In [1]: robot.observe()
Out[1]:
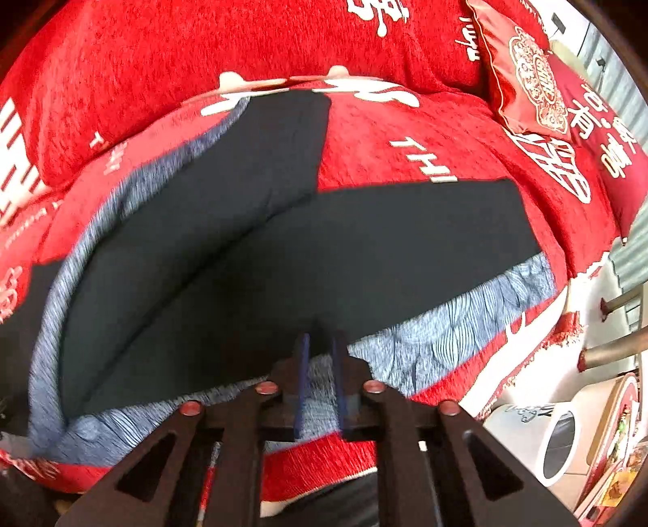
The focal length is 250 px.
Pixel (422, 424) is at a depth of 6.2 centimetres.
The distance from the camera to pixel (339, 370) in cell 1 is 8.7 centimetres.
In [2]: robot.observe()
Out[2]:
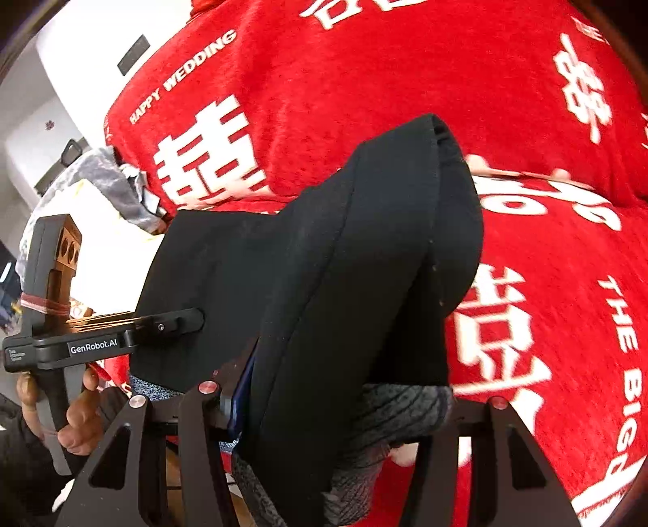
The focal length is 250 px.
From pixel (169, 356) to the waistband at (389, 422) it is 18.1 centimetres.
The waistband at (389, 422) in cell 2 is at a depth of 6.4 centimetres.
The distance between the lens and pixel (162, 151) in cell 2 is 54.9 centimetres.
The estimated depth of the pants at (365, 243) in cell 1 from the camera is 17.8 centimetres.
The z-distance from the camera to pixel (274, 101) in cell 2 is 41.4 centimetres.
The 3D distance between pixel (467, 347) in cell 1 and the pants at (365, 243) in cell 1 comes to 11.5 centimetres.
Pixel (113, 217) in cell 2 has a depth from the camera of 54.3 centimetres.
